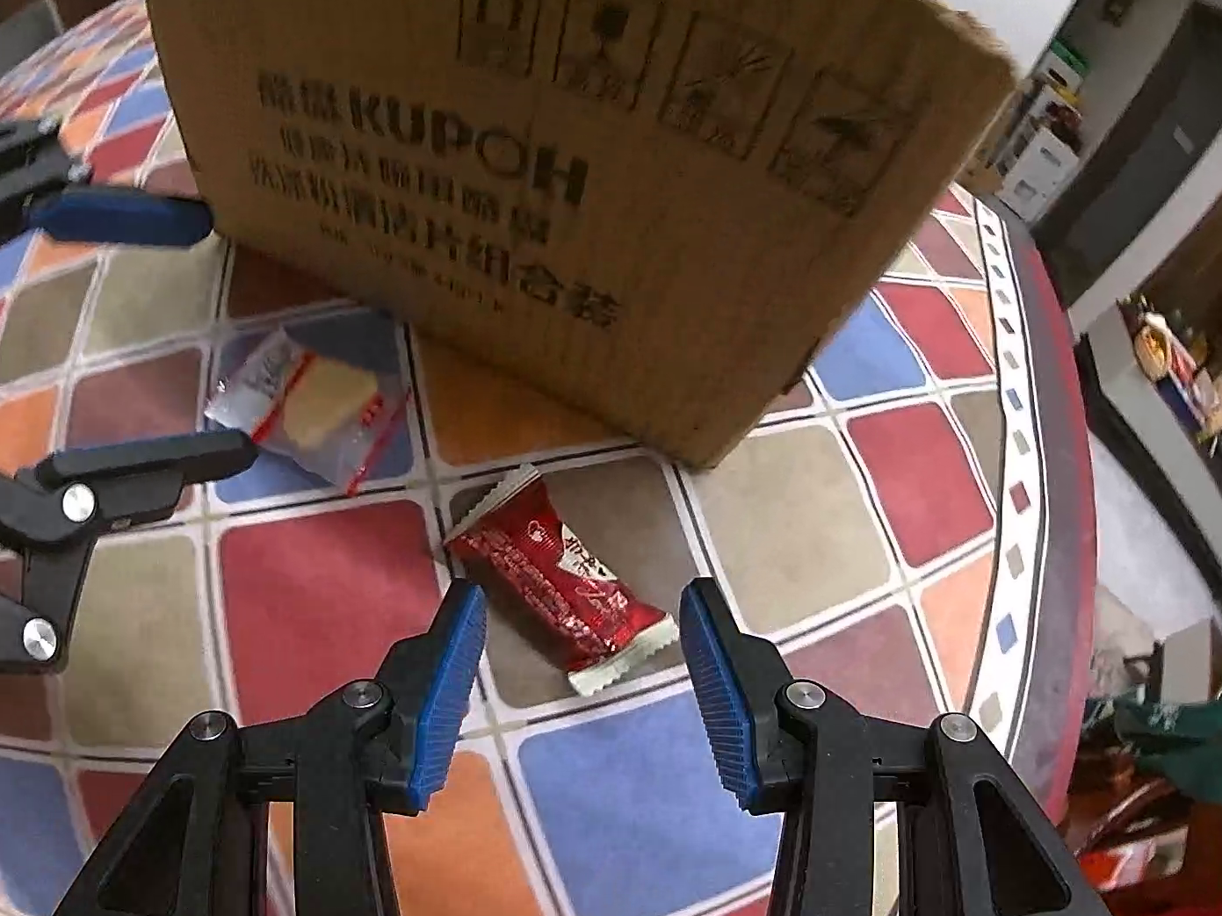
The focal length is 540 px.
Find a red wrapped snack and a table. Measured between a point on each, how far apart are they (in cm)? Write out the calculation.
Red wrapped snack: pixel (565, 587), depth ≈ 13.5 cm
Table: pixel (310, 621), depth ≈ 13.3 cm
Offset across the image ≈ 7.4 cm
Depth offset = 13.5 − 13.3 = 0.2 cm
Distance = √(offset across the image² + depth offset²) = √(7.4² + 0.2²) = 7.4 cm
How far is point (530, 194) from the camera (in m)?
0.109
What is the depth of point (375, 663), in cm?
13.2
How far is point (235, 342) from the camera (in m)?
0.169
